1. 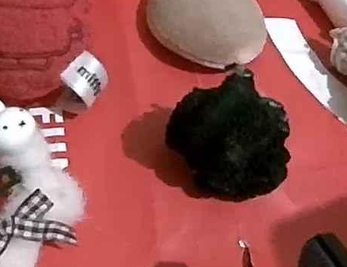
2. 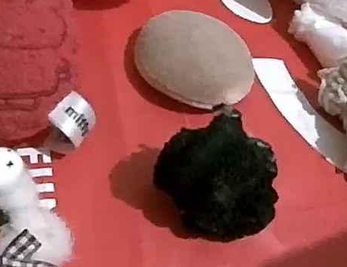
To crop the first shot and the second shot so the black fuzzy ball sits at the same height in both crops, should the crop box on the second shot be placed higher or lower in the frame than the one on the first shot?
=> lower
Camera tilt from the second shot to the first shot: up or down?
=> down
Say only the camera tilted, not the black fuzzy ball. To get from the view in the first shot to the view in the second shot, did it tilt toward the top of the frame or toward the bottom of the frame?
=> toward the top of the frame
